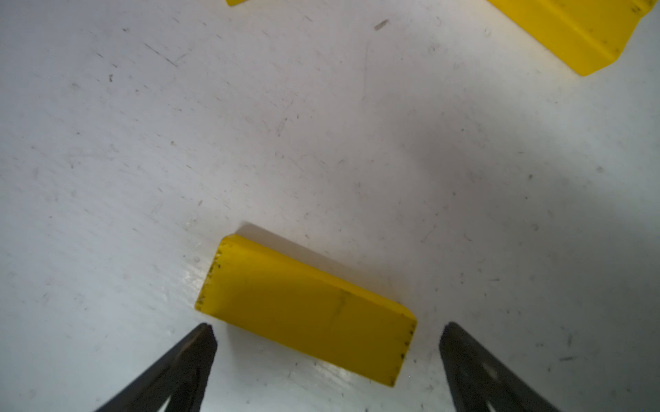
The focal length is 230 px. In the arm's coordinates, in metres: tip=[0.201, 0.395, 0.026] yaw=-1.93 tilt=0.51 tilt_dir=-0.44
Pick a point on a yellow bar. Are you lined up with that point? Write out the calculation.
Yellow bar: pixel (306, 309)
Spot straight below the gripper: (329, 335)
Gap right in the image ≈ -0.009 m
Gap up in the image ≈ 0.009 m
Image right, in the arm's axes = (cos(yaw), sin(yaw)) = (cos(-1.93), sin(-1.93)) = (-0.352, -0.936)
Image up, in the arm's axes = (-sin(yaw), cos(yaw)) = (0.936, -0.352)
Move = gap right × image right + gap up × image up = -0.009 × (-0.352, -0.936) + 0.009 × (0.936, -0.352) = (0.012, 0.005) m
New position = tip + move = (0.201, 0.395) + (0.012, 0.005) = (0.213, 0.400) m
Length of the move = √(0.012² + 0.005²) = 0.013 m
Lined up (within 0.02 m)? 0.013 < 0.02, so yes
